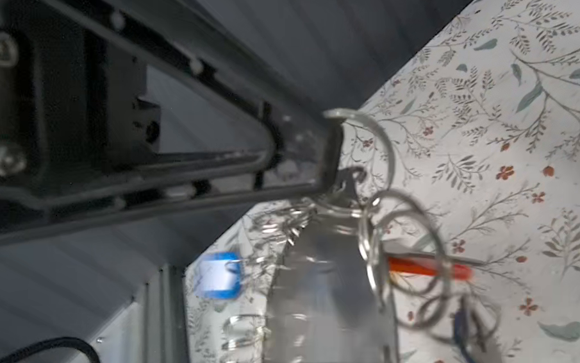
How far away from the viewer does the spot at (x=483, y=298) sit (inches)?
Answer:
11.9 inches.
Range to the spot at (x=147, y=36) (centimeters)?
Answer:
9.6 centimeters.
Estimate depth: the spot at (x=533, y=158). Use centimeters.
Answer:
35.0 centimeters.
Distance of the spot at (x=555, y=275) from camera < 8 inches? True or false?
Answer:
False.
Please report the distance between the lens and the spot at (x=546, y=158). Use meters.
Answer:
0.340 meters.
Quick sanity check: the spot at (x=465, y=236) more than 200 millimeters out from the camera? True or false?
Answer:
True.
